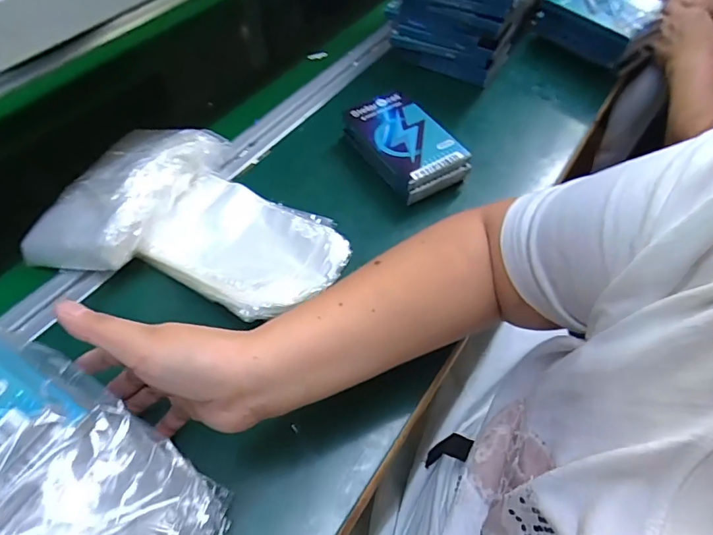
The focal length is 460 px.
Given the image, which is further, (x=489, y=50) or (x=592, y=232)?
(x=489, y=50)

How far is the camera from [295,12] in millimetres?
850

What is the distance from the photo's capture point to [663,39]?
609mm

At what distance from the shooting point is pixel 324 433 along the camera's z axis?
39.6 cm

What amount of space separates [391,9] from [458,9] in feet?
0.316

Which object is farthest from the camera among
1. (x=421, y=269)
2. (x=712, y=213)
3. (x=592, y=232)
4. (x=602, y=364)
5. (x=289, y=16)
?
(x=289, y=16)

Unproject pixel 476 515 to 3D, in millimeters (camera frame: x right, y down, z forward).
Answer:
(83, 172, 322)

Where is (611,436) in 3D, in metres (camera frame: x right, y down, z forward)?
(0.115, 0.076, 0.210)

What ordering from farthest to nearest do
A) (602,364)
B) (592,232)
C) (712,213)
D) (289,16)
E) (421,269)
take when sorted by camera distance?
(289,16) > (421,269) > (592,232) > (602,364) > (712,213)

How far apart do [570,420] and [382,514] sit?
28.1 cm

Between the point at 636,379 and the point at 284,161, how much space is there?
1.396 feet

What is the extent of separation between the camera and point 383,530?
1.442 ft

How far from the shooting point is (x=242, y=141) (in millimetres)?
550

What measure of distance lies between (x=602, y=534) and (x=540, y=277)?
0.131 m

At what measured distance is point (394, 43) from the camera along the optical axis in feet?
2.057

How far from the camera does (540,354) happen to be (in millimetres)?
311

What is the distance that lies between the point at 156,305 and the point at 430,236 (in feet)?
0.904

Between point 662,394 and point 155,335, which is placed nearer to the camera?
point 662,394

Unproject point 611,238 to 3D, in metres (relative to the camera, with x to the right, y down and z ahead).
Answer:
(0.129, -0.015, 0.235)

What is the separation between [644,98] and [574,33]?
0.790 feet

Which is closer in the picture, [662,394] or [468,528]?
[662,394]

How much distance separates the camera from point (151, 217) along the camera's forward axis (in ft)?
1.349

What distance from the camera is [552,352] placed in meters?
0.296
